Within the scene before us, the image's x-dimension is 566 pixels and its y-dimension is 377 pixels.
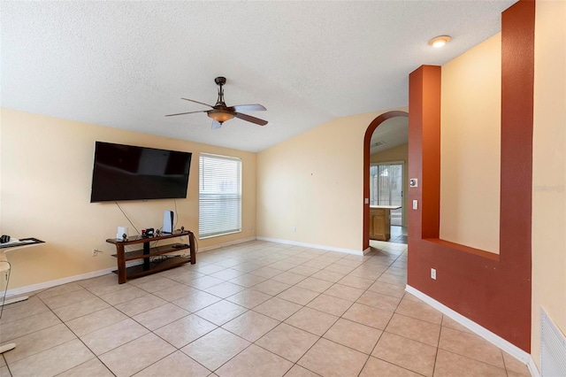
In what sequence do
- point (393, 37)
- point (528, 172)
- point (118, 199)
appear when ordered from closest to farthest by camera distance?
1. point (528, 172)
2. point (393, 37)
3. point (118, 199)

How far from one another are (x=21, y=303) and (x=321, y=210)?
502 cm

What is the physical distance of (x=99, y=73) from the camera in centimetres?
281

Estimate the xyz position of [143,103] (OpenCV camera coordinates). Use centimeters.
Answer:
(-205, -125, 358)

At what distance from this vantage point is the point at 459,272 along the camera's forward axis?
8.47ft

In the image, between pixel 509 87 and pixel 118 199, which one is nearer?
pixel 509 87

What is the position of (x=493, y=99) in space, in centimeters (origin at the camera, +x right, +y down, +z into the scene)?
(218, -92, 253)

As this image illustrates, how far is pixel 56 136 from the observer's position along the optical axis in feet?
11.8

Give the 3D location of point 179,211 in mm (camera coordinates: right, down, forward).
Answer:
(-2211, 499, 5188)

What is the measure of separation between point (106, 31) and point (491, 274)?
419cm

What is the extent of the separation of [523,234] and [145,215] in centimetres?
528

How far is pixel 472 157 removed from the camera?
274cm

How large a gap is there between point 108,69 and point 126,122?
1.47 m

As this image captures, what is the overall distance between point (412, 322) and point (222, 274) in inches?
110

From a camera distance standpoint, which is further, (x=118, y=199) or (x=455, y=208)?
(x=118, y=199)

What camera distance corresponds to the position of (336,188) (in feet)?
17.9

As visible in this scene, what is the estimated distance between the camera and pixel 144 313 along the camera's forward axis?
2758 millimetres

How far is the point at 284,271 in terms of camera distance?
13.8 feet

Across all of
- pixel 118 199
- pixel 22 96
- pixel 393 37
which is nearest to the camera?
pixel 393 37

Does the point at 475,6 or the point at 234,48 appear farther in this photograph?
the point at 234,48

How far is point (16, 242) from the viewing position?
286 centimetres

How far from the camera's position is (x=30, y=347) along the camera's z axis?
2.18 metres

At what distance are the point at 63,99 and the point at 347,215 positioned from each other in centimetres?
508
